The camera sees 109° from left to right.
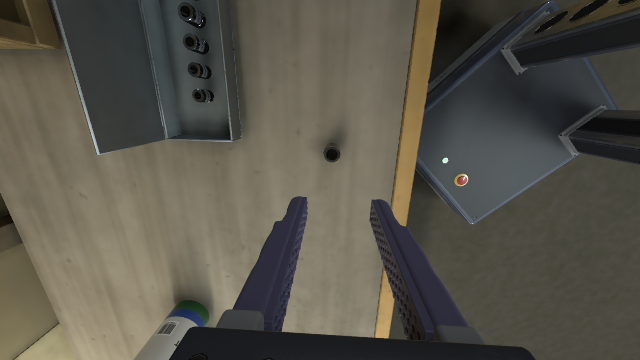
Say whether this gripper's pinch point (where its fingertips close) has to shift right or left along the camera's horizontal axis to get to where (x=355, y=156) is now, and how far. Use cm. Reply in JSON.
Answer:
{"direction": "right", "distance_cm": 4.4}

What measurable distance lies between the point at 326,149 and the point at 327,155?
0.020 metres

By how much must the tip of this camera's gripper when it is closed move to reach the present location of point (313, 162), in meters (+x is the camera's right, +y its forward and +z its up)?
(-0.024, 0.213, 0.049)

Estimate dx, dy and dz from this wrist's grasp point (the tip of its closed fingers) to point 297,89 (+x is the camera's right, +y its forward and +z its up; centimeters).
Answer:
(-4.7, 17.8, 15.6)

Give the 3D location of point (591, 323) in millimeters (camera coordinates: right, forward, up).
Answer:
(1544, 1315, -816)

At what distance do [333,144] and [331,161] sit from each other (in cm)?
2.8

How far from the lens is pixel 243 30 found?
12.74 inches

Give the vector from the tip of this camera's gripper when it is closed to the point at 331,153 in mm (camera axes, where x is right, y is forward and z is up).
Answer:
(4, 187, 61)

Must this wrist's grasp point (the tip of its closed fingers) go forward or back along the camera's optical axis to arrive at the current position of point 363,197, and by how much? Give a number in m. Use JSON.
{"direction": "forward", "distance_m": 0.227}

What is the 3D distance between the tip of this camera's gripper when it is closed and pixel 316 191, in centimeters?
22.9

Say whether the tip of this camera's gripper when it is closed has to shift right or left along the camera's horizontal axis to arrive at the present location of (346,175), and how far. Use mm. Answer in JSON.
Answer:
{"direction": "right", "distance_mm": 31}

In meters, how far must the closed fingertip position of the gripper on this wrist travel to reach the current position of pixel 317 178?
0.223

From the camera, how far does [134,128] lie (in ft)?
0.938

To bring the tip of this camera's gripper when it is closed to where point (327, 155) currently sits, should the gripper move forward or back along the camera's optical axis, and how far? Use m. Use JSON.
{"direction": "forward", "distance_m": 0.188}

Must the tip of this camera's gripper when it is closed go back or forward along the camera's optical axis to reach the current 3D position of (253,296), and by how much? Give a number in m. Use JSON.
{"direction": "back", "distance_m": 0.088}

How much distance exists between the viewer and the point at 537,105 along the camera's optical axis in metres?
0.734

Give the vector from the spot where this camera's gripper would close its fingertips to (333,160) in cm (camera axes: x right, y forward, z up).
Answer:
(0.7, 17.5, 4.9)

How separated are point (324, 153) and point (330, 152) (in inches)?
0.70

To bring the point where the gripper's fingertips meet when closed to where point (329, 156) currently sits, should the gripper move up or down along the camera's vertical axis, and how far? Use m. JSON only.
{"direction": "up", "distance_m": 0.057}

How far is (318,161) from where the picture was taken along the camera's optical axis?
0.378 meters
